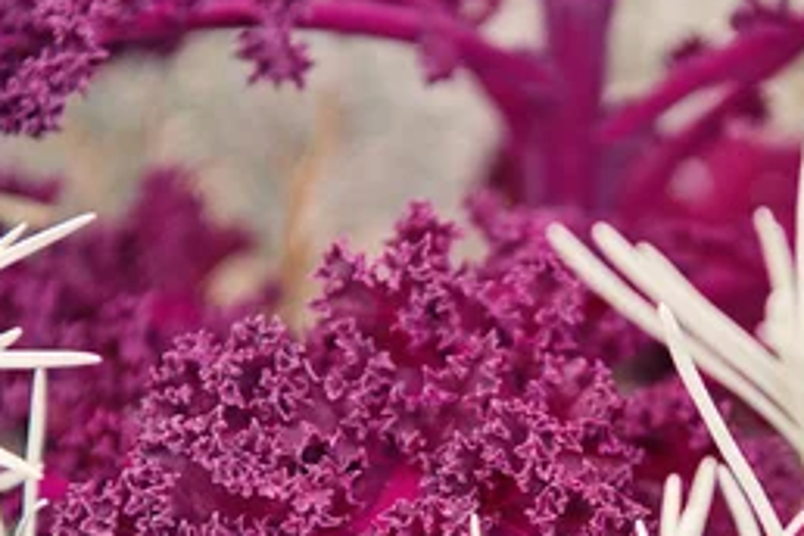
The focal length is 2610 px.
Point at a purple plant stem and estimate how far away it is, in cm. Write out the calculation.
Position in the image: (375, 26)
Endpoints: (113, 32), (550, 73)
Span in the image = sqrt((550 - 113)**2 + (73 - 32)**2) = 439 px
Physical span ~ 9.6 cm
Distance from the camera = focal length * physical span / span in the image = 2610 * 9.6 / 439 = 57.1 cm
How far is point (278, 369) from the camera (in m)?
0.452
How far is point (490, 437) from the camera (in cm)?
44.4
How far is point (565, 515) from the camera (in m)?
0.444
